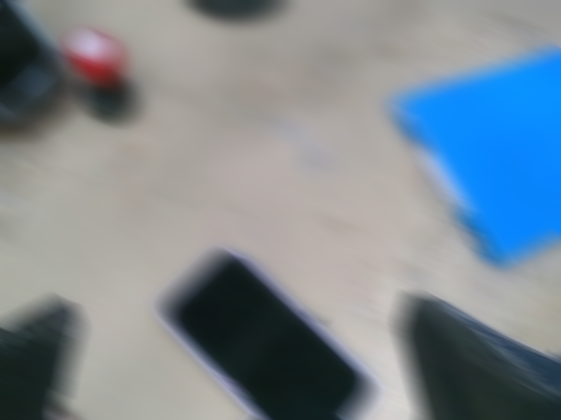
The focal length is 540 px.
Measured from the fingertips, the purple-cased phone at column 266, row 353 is 9.7 inches away.
